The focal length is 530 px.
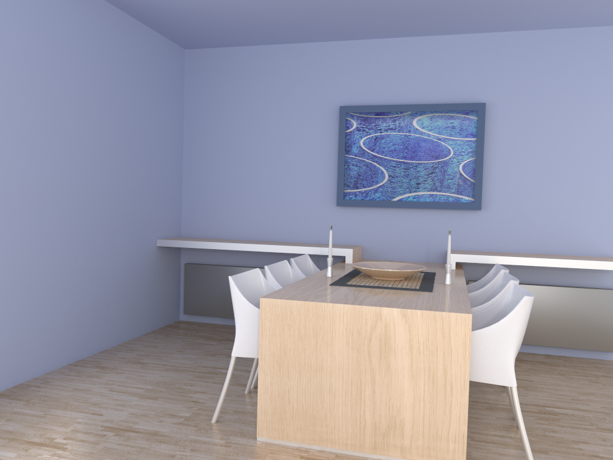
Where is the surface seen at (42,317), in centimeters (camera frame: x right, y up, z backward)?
(-176, -58, -354)

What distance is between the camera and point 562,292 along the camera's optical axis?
434cm

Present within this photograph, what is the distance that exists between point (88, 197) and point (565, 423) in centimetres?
348

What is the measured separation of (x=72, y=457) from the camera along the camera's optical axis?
2.42m

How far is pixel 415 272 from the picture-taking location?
3355 millimetres

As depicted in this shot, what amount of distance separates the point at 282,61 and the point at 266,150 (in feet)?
2.77

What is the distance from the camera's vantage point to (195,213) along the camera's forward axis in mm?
5274

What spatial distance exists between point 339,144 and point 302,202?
65 cm

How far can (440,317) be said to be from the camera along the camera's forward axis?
240 cm

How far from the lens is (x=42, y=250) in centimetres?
352

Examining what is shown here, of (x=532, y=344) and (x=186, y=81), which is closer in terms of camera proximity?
(x=532, y=344)

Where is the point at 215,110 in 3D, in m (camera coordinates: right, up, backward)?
(-0.89, 1.17, -5.18)

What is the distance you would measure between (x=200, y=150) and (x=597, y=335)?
3.88 metres

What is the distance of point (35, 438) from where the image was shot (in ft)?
8.56

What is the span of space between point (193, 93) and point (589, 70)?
11.6 feet

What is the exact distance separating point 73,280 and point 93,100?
1339 millimetres

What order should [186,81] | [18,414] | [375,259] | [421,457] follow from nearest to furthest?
[421,457] → [18,414] → [375,259] → [186,81]

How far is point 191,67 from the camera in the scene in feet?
17.2

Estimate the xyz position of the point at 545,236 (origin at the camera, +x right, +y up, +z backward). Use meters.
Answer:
(1.99, -0.05, -4.44)

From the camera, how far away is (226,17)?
170 inches

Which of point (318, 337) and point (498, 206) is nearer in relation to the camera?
point (318, 337)

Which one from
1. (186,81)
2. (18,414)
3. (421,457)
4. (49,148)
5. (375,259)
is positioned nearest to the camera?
(421,457)

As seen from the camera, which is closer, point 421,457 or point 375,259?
point 421,457
